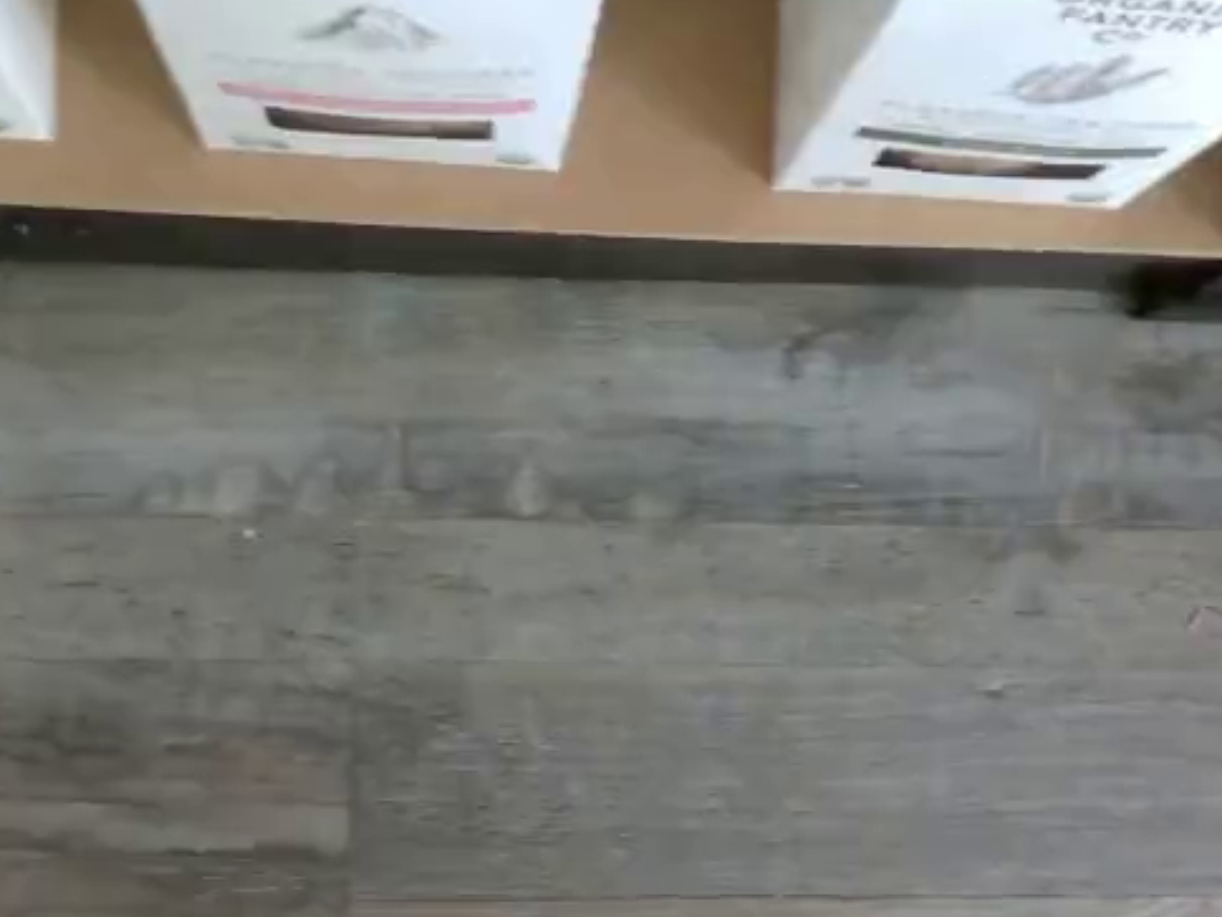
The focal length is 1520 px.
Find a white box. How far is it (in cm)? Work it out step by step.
Location: (397, 61)
Edges: (170, 65), (587, 65)
Apparent span = 587 - 170 = 417 px
True span ≈ 11.9 cm
Distance from the camera = focal length × true span / apparent span = 1520 × 11.9 / 417 = 43.4 cm
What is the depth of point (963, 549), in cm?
59.4
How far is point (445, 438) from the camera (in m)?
0.582
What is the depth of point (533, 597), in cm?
58.0
